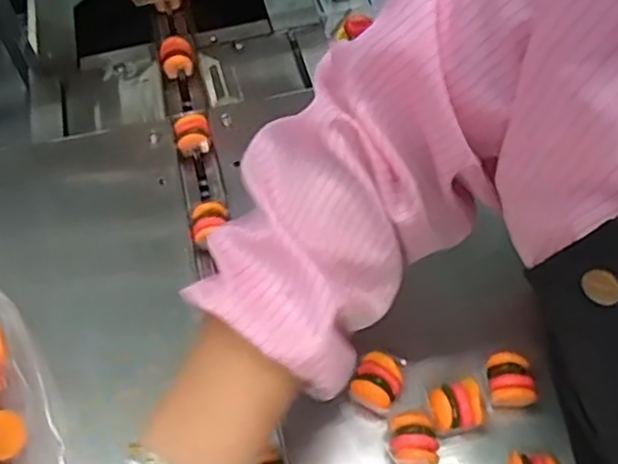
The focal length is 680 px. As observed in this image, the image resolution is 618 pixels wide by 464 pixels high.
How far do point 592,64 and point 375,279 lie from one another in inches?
6.22

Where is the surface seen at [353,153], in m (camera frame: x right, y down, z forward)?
(0.022, -0.039, 0.339)

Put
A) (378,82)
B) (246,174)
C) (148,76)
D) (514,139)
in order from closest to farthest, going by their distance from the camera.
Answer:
(514,139) < (378,82) < (246,174) < (148,76)

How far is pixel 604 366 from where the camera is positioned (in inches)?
11.16

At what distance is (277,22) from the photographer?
2.575ft

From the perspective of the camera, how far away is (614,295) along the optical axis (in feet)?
0.855

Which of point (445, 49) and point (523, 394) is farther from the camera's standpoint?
point (523, 394)

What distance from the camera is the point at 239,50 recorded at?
2.258 ft

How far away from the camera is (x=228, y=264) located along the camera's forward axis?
1.123 ft

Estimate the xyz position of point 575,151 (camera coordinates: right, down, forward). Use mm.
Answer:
(99, -30, 253)

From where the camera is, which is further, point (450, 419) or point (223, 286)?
point (450, 419)

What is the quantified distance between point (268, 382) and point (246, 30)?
1.532 feet

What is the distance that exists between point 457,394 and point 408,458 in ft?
0.169

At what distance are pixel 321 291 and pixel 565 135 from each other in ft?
0.429

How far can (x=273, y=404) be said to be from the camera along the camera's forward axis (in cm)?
32.8

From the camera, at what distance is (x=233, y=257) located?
0.345m

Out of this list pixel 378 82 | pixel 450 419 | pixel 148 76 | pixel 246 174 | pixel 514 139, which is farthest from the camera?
pixel 148 76

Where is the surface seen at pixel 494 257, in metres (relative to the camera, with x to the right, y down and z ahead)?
(0.128, 0.017, 0.470)

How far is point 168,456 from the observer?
1.064 feet

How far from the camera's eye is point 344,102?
1.086ft

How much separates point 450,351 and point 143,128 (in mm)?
325

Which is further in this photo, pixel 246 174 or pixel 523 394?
pixel 523 394

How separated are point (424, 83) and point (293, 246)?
0.098 m
